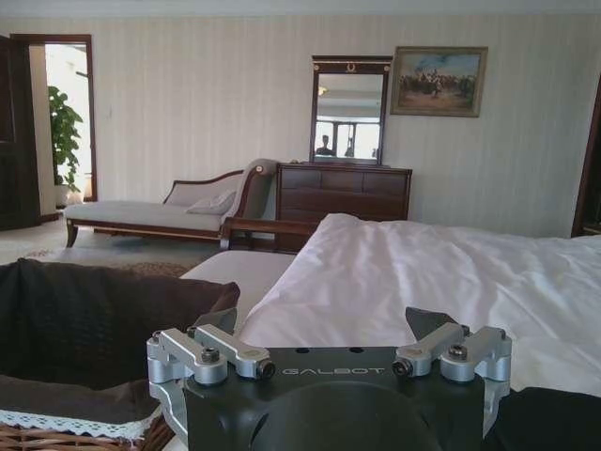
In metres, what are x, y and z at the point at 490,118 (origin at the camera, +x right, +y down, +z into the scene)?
(1.729, -1.029, 3.380)

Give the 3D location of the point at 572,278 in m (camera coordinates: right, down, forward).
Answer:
(0.677, 0.119, 0.923)

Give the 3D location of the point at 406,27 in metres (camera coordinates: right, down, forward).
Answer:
(0.951, -1.855, 3.362)

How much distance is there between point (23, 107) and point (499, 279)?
476.1 cm

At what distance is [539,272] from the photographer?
0.951 metres

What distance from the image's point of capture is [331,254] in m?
0.985

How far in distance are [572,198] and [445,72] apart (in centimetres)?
163.2

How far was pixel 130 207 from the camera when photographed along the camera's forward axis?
352.1 centimetres

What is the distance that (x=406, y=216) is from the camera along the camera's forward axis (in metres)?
3.174

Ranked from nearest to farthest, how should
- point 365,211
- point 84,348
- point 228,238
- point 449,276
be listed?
1. point 84,348
2. point 449,276
3. point 228,238
4. point 365,211

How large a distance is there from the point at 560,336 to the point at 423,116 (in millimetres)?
3231

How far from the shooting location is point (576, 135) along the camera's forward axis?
129.44 inches

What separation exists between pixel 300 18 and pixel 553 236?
10.259 feet

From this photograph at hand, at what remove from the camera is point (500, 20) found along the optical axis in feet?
10.620

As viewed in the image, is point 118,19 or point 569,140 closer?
point 569,140

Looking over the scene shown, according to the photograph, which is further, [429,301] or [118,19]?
[118,19]

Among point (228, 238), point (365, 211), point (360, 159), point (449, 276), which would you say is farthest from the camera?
point (360, 159)

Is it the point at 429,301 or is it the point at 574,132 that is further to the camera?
the point at 574,132

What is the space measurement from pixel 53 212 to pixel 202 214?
2.547 meters

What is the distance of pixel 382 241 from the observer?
126.2 centimetres

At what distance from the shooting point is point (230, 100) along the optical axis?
3687 mm

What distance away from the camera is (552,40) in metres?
3.203

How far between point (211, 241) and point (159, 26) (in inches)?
87.93
